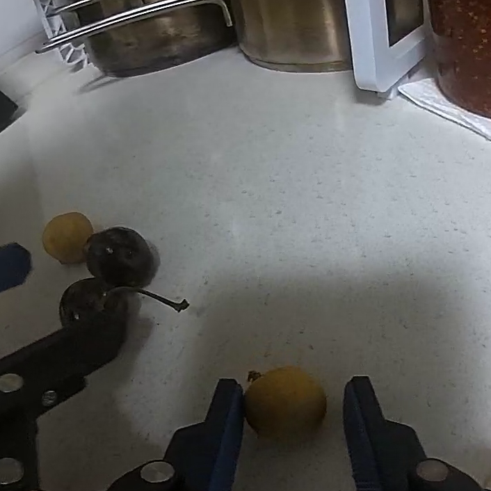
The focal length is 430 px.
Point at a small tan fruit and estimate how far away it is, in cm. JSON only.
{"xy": [284, 403], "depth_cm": 11.2}
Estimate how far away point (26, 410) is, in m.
0.089
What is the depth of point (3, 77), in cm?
39.4
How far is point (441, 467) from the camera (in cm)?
7.7
